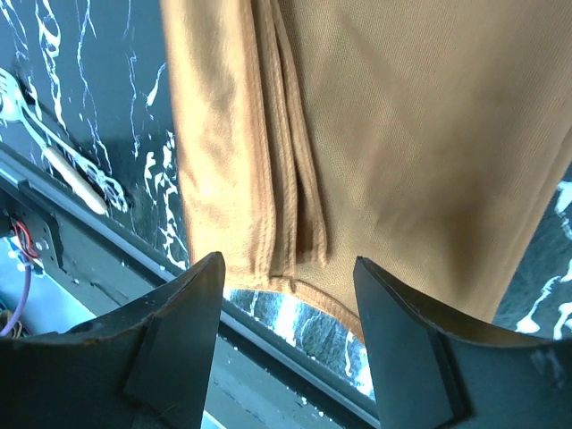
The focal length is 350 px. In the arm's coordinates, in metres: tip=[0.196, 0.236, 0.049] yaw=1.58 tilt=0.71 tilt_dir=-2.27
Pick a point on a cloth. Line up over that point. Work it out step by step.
Cloth: at (394, 133)
Going straight down, the gripper lands at: (324, 232)
Error right in the picture ≈ 0.030 m
Error up in the picture ≈ 0.053 m
Picture right, in the arm's axes = (cos(yaw), sin(yaw)) = (cos(1.58), sin(1.58)) = (-0.009, 1.000)
Picture up, in the arm's axes = (-sin(yaw), cos(yaw)) = (-1.000, -0.009)
Move = error right × picture right + error up × picture up = 0.030 × (-0.009, 1.000) + 0.053 × (-1.000, -0.009) = (-0.053, 0.030) m
Goal = tip + move = (0.196, 0.236) + (-0.053, 0.030) = (0.143, 0.266) m
Length of the move = √((-0.053)² + 0.030²) = 0.061 m
Already lined up (within 0.02 m)? 0.061 ≥ 0.02, so no
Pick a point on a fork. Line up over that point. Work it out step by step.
Fork: at (12, 103)
Going straight down, the gripper lands at: (324, 232)
Error right in the picture ≈ -0.298 m
Error up in the picture ≈ 0.047 m
Picture right, in the arm's axes = (cos(yaw), sin(yaw)) = (cos(1.58), sin(1.58)) = (-0.009, 1.000)
Picture up, in the arm's axes = (-sin(yaw), cos(yaw)) = (-1.000, -0.009)
Move = error right × picture right + error up × picture up = -0.298 × (-0.009, 1.000) + 0.047 × (-1.000, -0.009) = (-0.044, -0.298) m
Goal = tip + move = (0.196, 0.236) + (-0.044, -0.298) = (0.152, -0.062) m
Length of the move = √((-0.044)² + (-0.298)²) = 0.301 m
Already lined up (within 0.02 m)? 0.301 ≥ 0.02, so no
